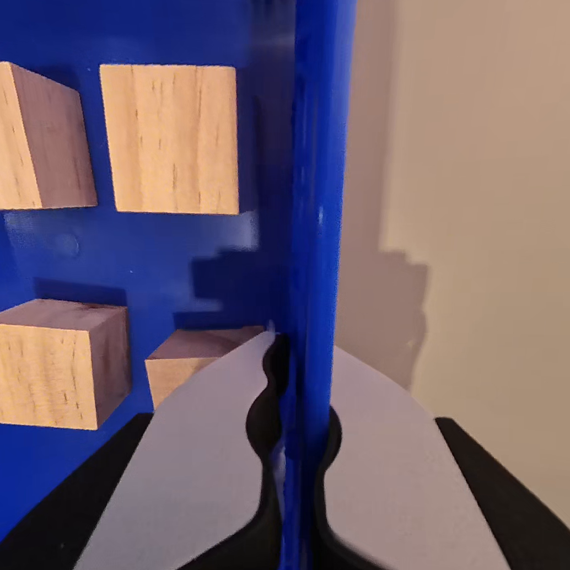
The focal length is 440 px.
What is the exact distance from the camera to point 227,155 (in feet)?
0.455

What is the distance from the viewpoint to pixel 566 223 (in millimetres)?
177

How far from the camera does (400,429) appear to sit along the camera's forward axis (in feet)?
0.282

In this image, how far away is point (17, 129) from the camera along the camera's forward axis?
141 mm

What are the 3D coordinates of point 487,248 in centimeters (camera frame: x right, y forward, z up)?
(8.0, 18.1, 1.1)

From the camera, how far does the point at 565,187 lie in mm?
176

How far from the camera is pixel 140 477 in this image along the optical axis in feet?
0.242

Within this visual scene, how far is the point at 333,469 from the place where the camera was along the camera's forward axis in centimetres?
7.6

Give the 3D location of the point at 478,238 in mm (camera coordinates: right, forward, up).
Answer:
(77, 181, 15)

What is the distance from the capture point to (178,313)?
0.185 metres

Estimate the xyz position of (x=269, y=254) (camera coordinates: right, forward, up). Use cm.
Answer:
(-0.6, 17.7, 0.8)

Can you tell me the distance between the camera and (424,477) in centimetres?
7.4
